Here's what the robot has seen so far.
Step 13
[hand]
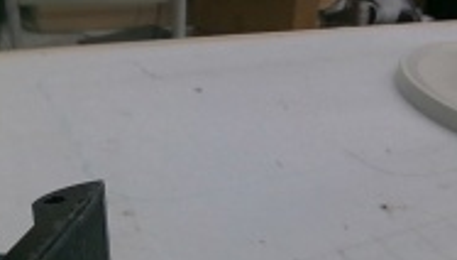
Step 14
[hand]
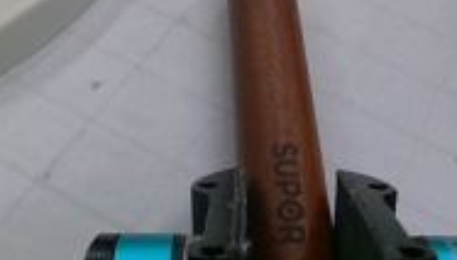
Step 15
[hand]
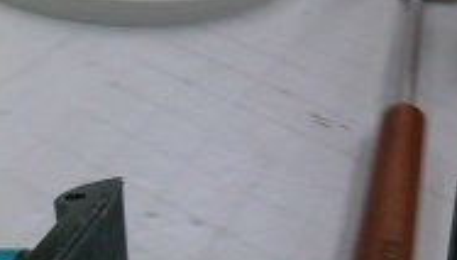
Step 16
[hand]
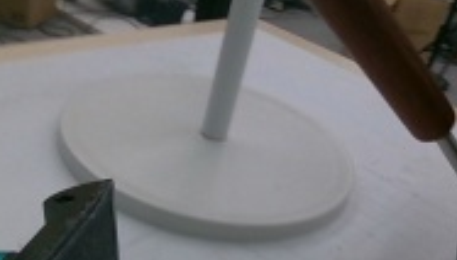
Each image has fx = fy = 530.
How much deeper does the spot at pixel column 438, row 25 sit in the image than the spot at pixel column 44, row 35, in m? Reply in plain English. It's 0.694 m deeper.
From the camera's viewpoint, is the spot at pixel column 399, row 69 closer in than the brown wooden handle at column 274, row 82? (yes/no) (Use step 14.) No
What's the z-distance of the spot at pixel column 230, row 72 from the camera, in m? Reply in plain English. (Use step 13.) I'd estimate 0.385 m.
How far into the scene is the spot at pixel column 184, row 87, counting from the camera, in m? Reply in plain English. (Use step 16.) The spot at pixel column 184, row 87 sits about 0.443 m away.
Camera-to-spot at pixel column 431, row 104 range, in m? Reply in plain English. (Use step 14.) Roughly 0.142 m from the viewpoint.
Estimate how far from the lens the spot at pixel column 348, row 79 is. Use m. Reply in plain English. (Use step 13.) The spot at pixel column 348, row 79 sits about 0.389 m away.
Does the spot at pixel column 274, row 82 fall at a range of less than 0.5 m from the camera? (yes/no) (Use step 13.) Yes
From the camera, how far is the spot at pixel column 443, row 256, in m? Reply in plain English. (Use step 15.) 0.173 m, roughly.
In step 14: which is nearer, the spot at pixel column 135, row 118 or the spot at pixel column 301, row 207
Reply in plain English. Looks like the spot at pixel column 301, row 207.
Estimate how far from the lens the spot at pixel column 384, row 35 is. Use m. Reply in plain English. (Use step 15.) 0.272 m.
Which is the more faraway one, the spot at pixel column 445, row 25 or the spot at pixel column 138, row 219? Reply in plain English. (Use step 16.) The spot at pixel column 445, row 25 is more distant.
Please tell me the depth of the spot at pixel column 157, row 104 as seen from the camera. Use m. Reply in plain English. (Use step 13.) About 0.326 m from the camera.
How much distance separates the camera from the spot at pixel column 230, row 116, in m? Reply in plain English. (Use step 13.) It's 0.319 m away.
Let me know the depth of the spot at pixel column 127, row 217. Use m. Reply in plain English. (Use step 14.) 0.114 m, roughly.
